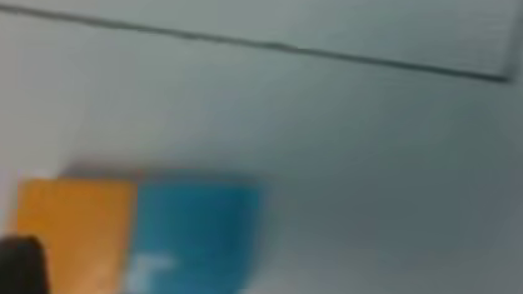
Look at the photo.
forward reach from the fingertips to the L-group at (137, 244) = 0.114 metres.
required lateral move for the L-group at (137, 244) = Left.
